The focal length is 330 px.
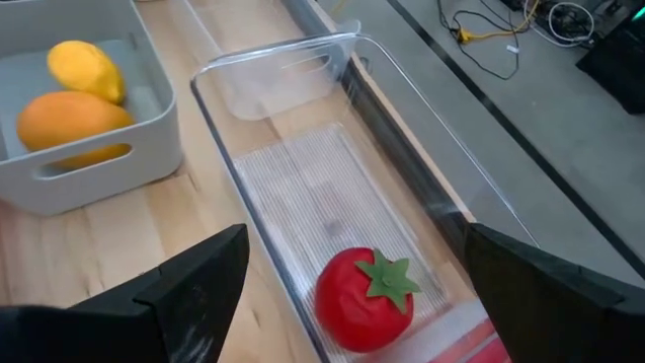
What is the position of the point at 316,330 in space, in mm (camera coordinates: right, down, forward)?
(-5, 113, 251)

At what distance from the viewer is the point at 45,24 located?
0.309 m

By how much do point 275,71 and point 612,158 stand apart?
2100 millimetres

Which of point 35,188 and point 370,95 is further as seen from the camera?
point 370,95

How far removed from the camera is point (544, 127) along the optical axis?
1.720 metres

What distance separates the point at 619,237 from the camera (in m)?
1.437

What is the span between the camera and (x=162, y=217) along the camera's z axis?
27.2cm

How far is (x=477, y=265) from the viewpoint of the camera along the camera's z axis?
9.8 centimetres

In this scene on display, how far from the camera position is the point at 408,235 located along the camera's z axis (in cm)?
30.5

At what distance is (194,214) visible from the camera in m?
0.278

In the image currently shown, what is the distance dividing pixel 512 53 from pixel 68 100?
2.361m

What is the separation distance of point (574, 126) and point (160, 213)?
2.150 m

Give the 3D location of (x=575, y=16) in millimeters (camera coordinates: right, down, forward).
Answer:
(1726, -1121, 2219)

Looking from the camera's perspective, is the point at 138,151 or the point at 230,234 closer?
the point at 230,234

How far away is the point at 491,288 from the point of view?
9.0 cm

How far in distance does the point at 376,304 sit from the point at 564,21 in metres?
2.829

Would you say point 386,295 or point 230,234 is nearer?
point 230,234

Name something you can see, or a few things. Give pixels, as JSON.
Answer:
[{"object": "narrow clear plastic tub", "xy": [332, 192]}]
